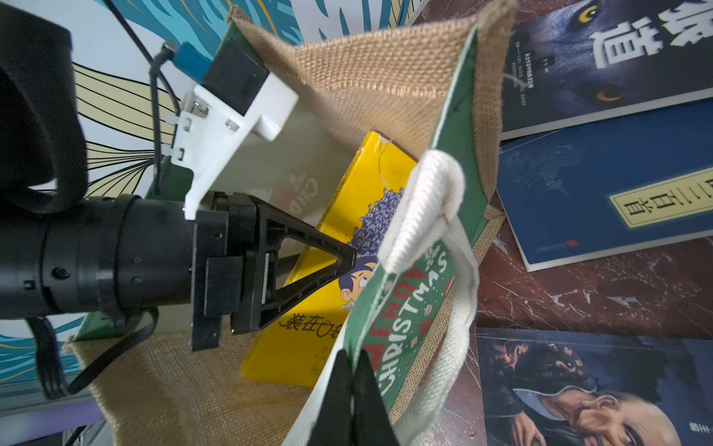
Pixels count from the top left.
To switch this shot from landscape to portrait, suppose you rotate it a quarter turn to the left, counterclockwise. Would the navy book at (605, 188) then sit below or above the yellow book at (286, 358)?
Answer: above
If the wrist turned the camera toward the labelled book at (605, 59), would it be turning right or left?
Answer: right
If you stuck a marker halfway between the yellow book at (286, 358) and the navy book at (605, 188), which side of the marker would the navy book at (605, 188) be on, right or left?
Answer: right
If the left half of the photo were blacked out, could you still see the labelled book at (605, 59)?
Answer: yes
